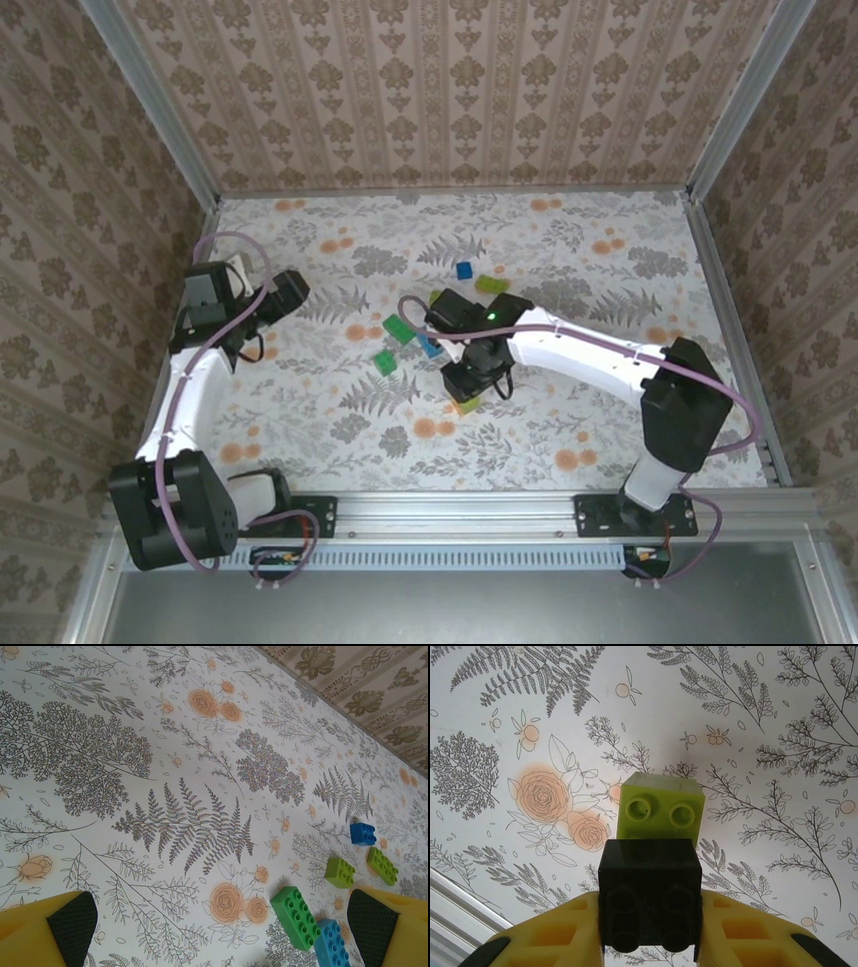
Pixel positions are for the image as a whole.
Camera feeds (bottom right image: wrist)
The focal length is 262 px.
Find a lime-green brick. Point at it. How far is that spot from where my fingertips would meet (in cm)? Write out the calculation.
Where the fingertips would meet: at (649, 905), depth ~ 9.3 cm
Lime-green brick: at (662, 808), depth ~ 9.9 cm
Forward = object depth - fingertip depth = 9.9 - 9.3 = 0.6 cm
Right of the fingertips ~ 0.5 cm
Down from the fingertips ~ -3.5 cm
Straight-line distance = sqrt(forward**2 + right**2 + down**2) = sqrt(0.6**2 + 0.5**2 + (-3.5)**2) = 3.6 cm
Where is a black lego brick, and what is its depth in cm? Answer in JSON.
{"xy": [651, 894], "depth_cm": 8.2}
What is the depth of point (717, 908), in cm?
7.8
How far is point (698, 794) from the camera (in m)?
0.097
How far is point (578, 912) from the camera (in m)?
0.076
